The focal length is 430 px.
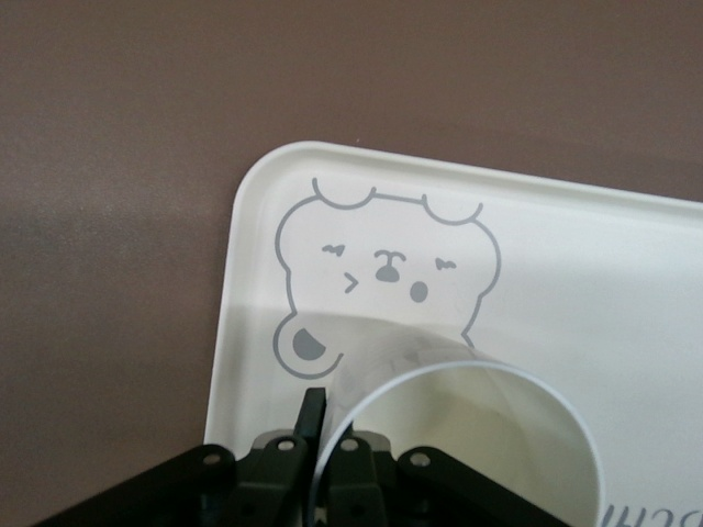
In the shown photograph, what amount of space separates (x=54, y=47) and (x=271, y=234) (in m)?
0.13

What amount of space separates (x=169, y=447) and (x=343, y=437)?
10.8 centimetres

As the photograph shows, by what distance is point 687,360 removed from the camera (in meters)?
0.21

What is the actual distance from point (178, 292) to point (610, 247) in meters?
0.20

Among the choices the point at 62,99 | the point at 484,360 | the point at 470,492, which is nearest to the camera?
the point at 470,492

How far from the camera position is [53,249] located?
18.9cm

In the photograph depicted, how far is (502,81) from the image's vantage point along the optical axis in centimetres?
19.9

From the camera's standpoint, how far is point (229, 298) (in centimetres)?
18.3

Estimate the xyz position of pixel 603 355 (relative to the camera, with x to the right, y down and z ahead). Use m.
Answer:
(0.120, 0.042, 0.204)

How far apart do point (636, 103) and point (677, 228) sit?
6.4 cm

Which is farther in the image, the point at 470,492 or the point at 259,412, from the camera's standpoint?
the point at 259,412

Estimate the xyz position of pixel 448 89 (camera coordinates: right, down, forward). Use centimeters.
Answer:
(4.4, -8.3, 19.8)

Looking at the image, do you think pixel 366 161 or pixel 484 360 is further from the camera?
pixel 366 161

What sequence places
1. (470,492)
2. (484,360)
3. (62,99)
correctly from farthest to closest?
(62,99)
(484,360)
(470,492)

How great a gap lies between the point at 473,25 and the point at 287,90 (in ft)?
0.30

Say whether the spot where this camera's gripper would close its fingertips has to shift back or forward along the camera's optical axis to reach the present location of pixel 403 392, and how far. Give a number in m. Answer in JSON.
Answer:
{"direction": "forward", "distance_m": 0.039}

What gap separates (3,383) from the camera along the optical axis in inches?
7.44

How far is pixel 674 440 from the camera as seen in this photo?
0.21 m

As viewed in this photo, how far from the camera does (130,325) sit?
0.19 metres

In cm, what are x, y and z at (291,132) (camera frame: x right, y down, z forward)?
(-2.9, -6.2, 19.4)

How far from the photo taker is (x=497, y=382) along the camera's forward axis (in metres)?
0.19

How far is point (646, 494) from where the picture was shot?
20.8cm

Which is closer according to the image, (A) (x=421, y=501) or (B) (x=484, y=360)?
(A) (x=421, y=501)

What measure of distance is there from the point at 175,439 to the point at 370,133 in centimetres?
16.7

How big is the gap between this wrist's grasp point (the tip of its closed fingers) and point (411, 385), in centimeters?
5.4

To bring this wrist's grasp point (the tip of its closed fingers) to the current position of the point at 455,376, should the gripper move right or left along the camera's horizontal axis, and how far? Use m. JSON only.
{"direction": "right", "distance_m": 0.057}

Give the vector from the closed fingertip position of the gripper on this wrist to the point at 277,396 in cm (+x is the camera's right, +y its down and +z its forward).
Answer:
(-2.5, -0.4, 2.9)
